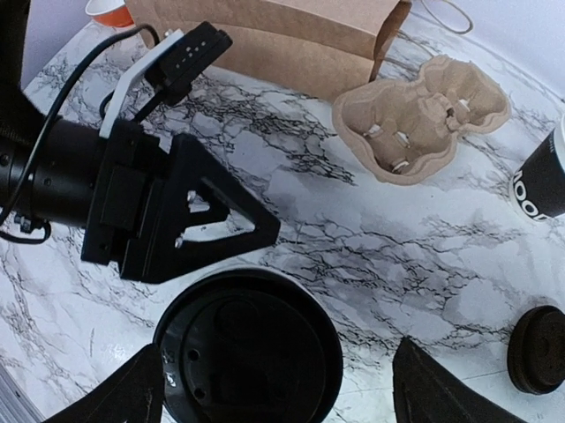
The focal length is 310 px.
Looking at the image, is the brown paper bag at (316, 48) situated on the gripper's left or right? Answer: Right.
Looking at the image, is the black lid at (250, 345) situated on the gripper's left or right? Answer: Left.
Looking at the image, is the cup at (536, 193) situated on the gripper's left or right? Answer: Right.
